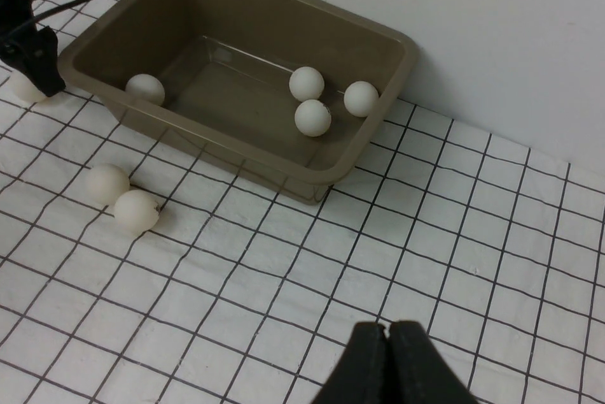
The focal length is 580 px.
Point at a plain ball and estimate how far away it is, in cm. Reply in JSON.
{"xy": [359, 93], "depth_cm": 65.2}
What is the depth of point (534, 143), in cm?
68.1
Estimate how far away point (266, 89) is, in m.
0.693
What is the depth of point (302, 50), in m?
0.685
